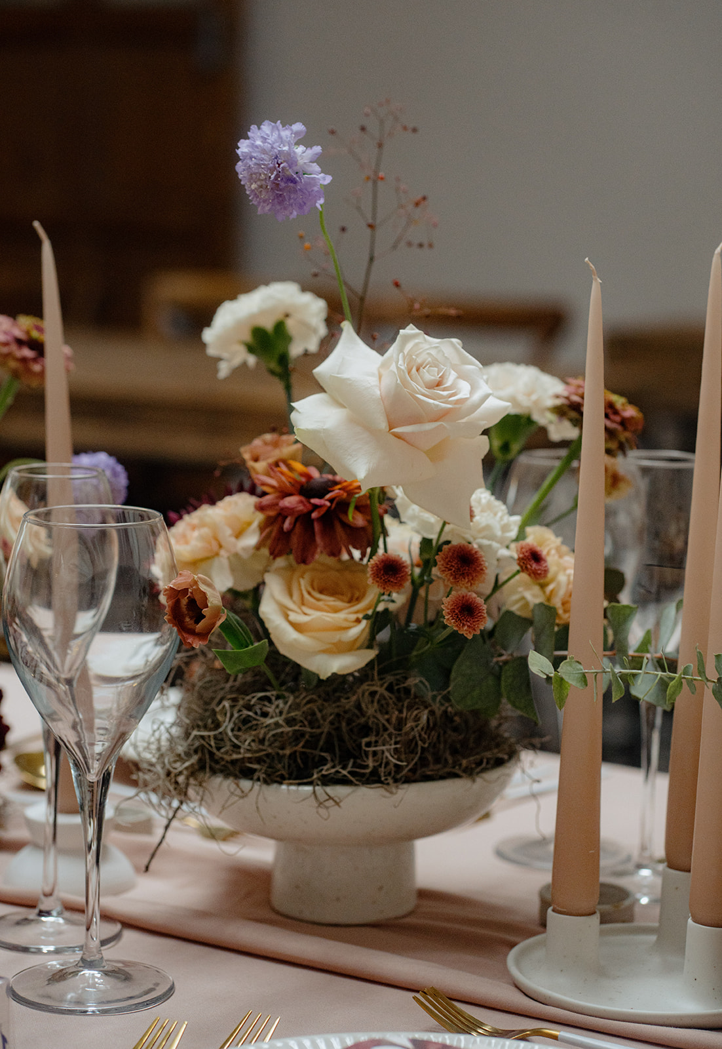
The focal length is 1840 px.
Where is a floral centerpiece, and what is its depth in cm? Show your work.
Position in the image: (361, 548)
Edge pixels: (342, 781), (386, 113)
Size in the image = √((386 − 342)² + (781 − 113)²) = 669 px
Real size ≈ 32.3 cm
Depth = focal length × real size ÷ size in the image = 1840 × 32.3 ÷ 669 = 88.8 cm
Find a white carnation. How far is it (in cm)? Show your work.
Position in the image: (265, 317)
Edge pixels: (204, 342), (326, 304)
Size in the image = √((326 − 204)² + (342 − 304)²) = 128 px
Real size ≈ 6.9 cm
Depth = focal length × real size ÷ size in the image = 1840 × 6.9 ÷ 128 = 99.2 cm
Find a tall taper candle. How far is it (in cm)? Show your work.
Position in the image: (583, 648)
Edge pixels: (572, 910), (588, 259)
Size in the image = √((588 − 572)² + (910 − 259)²) = 651 px
Real size ≈ 29.8 cm
Depth = focal length × real size ÷ size in the image = 1840 × 29.8 ÷ 651 = 84.2 cm
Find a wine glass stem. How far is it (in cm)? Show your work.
Position in the image: (91, 855)
Edge pixels: (75, 760), (91, 966)
Size in the image = √((91 − 75)² + (966 − 760)²) = 207 px
Real size ≈ 9.1 cm
Depth = focal length × real size ÷ size in the image = 1840 × 9.1 ÷ 207 = 80.9 cm
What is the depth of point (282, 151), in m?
0.826
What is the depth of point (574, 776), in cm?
84.6
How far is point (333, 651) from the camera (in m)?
0.867
